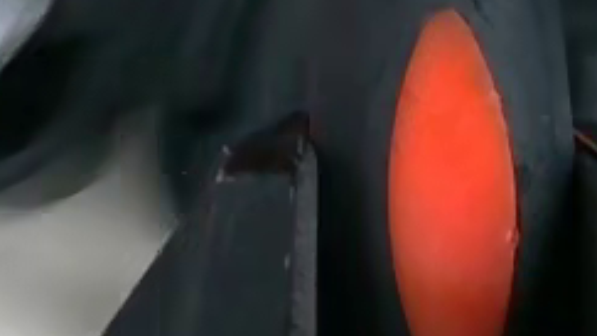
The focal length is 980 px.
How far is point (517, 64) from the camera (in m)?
0.08
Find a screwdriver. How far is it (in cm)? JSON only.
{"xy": [440, 82], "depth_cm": 7.8}
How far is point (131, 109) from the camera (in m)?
0.17
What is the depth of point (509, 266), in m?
0.08
